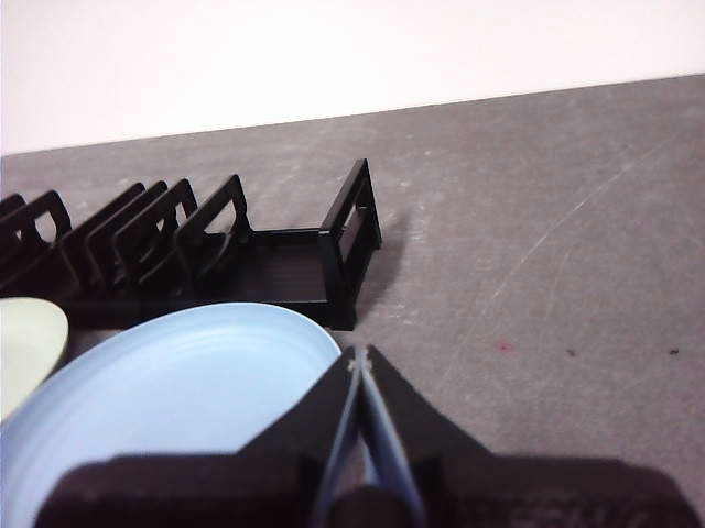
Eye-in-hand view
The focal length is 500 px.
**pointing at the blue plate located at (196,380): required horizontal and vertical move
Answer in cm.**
left: 10.6 cm, down: 11.6 cm

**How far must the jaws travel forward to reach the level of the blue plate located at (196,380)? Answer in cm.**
about 15.8 cm

